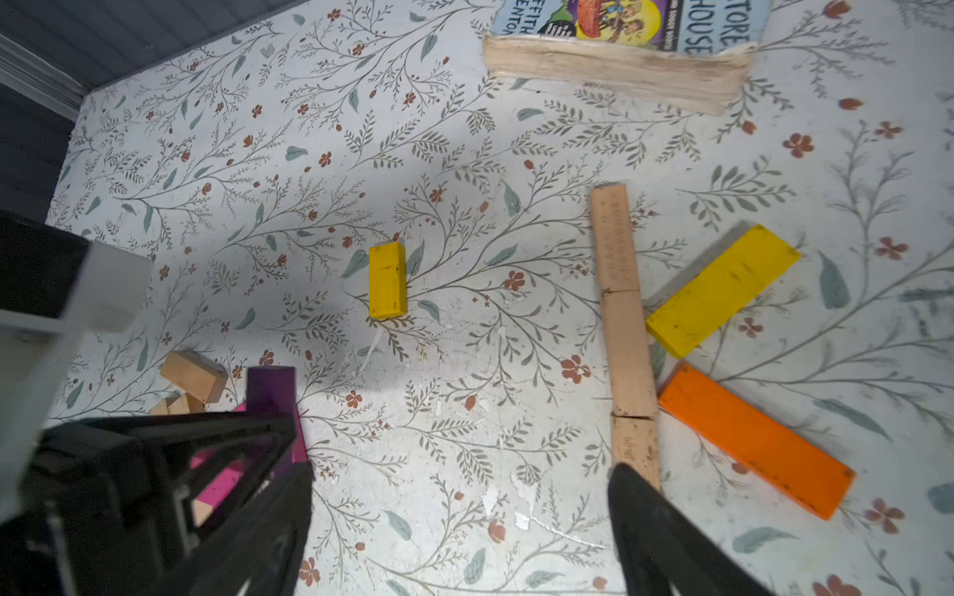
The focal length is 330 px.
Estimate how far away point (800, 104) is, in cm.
23.4
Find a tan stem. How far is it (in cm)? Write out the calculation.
Location: (622, 331)
Opposite edges: (604, 340), (648, 336)
Apparent span = √((648 − 604)² + (340 − 336)²) = 44 px
Actual span ≈ 2.7 cm
Distance from the camera = focal length × actual span / apparent span = 330 × 2.7 / 44 = 20.3 cm
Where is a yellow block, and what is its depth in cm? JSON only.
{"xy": [724, 289], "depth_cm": 21.0}
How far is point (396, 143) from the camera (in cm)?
33.7
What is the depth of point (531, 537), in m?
0.222
